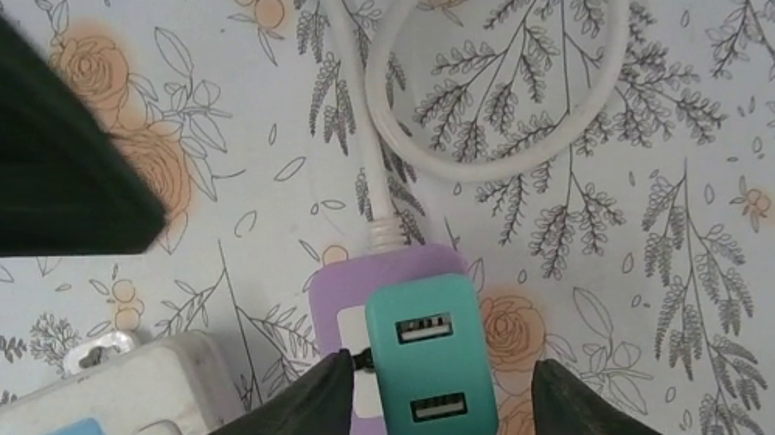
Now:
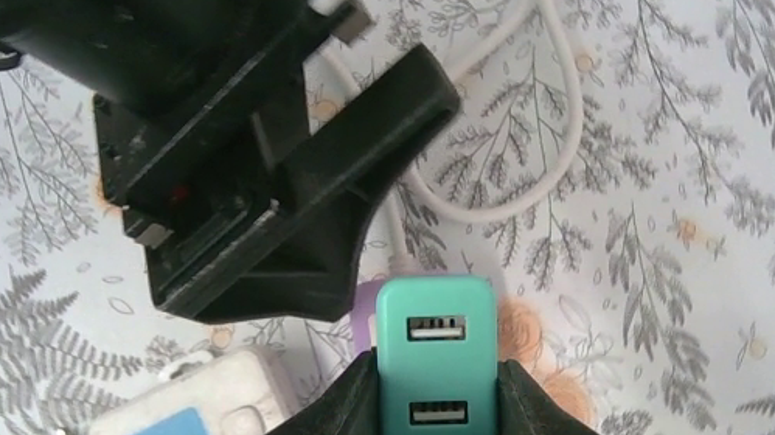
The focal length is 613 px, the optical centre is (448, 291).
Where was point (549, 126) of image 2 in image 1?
[578, 46]
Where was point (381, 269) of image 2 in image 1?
[337, 238]
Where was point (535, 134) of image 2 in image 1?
[557, 57]
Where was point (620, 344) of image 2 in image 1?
[650, 355]
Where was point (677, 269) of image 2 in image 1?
[739, 258]
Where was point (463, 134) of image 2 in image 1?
[457, 53]
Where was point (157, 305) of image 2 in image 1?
moved
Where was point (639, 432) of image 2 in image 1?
out of view
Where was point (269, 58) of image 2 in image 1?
moved
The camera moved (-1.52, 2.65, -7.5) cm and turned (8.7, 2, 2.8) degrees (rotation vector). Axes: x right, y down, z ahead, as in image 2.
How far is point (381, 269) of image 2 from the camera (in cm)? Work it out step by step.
Same point in image 1: (337, 238)
Lens distortion: small
Without the rotation = (337, 238) rotated by (-8.7, -2, -2.8) degrees = (315, 337)
Parallax in y = 337 - 269 = 68 px
Pixels from centre = 337 - 291 = 46 px
Depth = (focal length * move down - pixels from centre * move ahead) / parallax = (613 * 2.65 - 46 * (-7.5)) / 68 = (1624.45 - (-345)) / 68 = 1969.45 / 68 = 29.0 cm
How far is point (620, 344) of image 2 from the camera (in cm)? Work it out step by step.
Same point in image 1: (650, 355)
Lens distortion: small
Without the rotation = (650, 355) rotated by (-8.7, -2, -2.8) degrees = (637, 440)
Parallax in y = 440 - 344 = 96 px
Pixels from centre = 440 - 291 = 149 px
Depth = (focal length * move down - pixels from centre * move ahead) / parallax = (613 * 2.65 - 149 * (-7.5)) / 96 = (1624.45 - (-1117.5)) / 96 = 2741.95 / 96 = 28.6 cm
